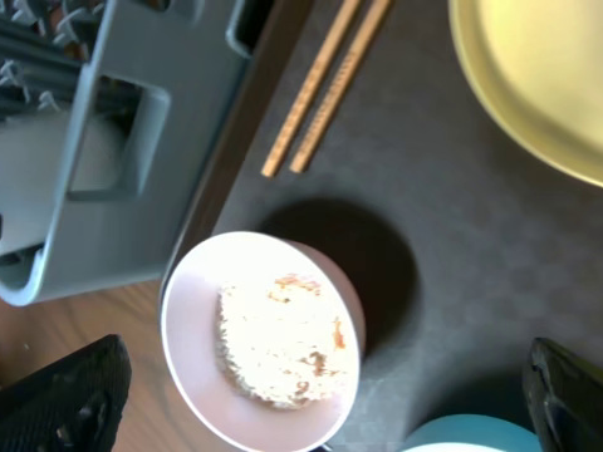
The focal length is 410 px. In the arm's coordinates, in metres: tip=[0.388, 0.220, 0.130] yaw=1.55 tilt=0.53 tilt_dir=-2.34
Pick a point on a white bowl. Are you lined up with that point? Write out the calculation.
White bowl: pixel (240, 256)
Going straight down, the gripper lands at: (421, 272)
Offset right in the picture ≈ -0.103 m
Offset up in the picture ≈ 0.004 m
Picture right, in the arm's axes = (cos(yaw), sin(yaw)) = (cos(1.55), sin(1.55)) = (0.021, 1.000)
Picture up, in the arm's axes = (-sin(yaw), cos(yaw)) = (-1.000, 0.021)
Move = offset right · picture right + offset up · picture up = -0.103 · (0.021, 1.000) + 0.004 · (-1.000, 0.021) = (-0.006, -0.103) m
New position = tip + move = (0.388, 0.220) + (-0.006, -0.103) = (0.382, 0.117) m
Length of the move = √((-0.006)² + (-0.103)²) = 0.103 m
Lined up (within 0.02 m)? 0.103 ≥ 0.02, so no
